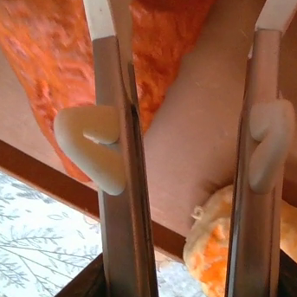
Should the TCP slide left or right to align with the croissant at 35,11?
left
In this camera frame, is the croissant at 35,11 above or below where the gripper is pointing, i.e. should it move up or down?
up
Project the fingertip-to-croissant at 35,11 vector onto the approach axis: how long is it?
6.0 cm
